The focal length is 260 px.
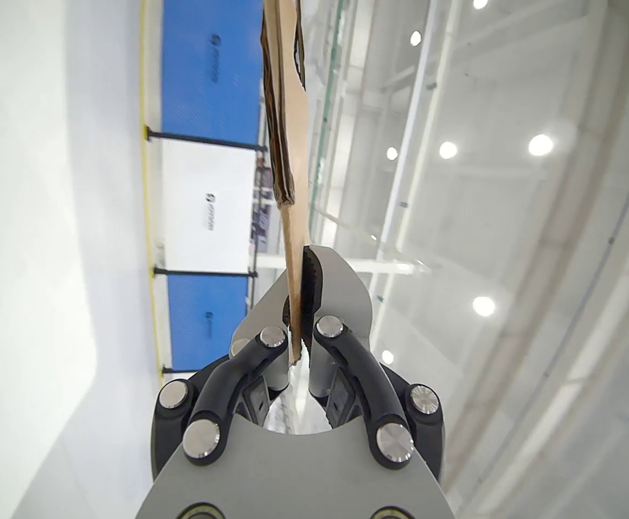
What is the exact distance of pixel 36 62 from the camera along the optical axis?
0.291 m

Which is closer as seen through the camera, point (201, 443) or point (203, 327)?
point (201, 443)

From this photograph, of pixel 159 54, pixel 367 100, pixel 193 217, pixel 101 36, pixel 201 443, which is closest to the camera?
pixel 201 443

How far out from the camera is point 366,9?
403.2 centimetres

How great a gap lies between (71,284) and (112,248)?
185.9cm

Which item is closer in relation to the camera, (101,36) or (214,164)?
(101,36)

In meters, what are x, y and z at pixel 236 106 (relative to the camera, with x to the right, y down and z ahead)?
(-0.774, -1.439, 2.453)

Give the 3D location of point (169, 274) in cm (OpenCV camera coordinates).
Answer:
(-166.3, 17.6, 288.9)

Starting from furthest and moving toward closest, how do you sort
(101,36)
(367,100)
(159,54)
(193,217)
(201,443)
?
(367,100) → (193,217) → (159,54) → (101,36) → (201,443)

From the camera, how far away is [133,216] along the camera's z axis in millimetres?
2215

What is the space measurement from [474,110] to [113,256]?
4237mm

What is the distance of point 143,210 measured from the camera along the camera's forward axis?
95.32 inches

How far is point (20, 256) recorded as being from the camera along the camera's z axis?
0.299 meters

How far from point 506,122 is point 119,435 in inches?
197.88

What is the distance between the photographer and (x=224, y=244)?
9.674 ft

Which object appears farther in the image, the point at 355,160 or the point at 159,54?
the point at 355,160

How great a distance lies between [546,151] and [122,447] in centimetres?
500.4

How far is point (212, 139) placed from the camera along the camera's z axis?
8.263ft

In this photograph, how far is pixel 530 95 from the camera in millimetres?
2812

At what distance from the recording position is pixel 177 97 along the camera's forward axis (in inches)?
90.54

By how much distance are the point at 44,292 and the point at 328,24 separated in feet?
17.618

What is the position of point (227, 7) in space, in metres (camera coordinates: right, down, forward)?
(-0.743, -2.112, 2.100)

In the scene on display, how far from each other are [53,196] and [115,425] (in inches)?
97.23
